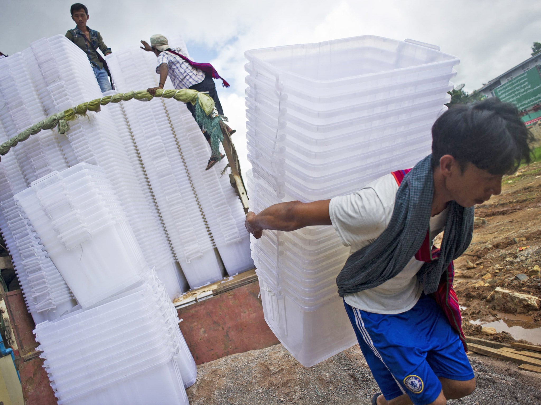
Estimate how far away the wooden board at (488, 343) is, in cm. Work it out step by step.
Edge pixels: (465, 338), (510, 347)
Physical size ≈ 30.3 cm
Size in pixels = √((510 − 465)² + (347 − 338)²) = 46 px
Focal length ≈ 330 px
Distance = focal length × physical size / size in pixels = 330 × 30.3 / 46 = 217.4 cm
